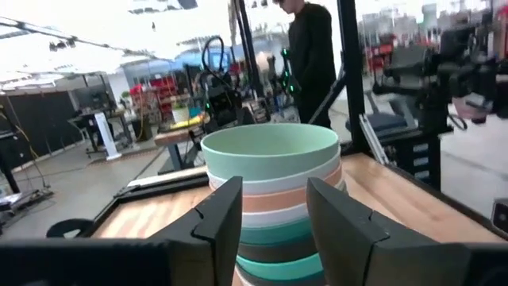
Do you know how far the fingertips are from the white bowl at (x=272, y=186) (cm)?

12 cm

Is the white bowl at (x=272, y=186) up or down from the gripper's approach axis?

down

